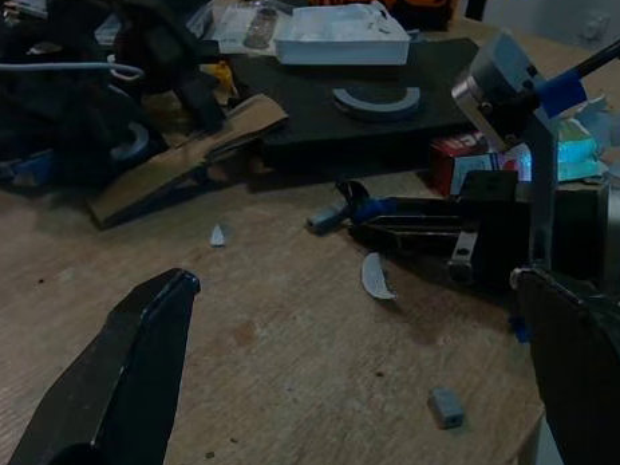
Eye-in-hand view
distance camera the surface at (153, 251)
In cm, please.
36.3 cm.
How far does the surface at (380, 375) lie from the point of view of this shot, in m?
0.294 m.
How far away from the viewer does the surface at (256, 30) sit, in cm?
61.1 cm.
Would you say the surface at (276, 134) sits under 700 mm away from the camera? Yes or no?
Yes.
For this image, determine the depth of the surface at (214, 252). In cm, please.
36.4 cm.
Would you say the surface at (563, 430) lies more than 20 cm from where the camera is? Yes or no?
No.
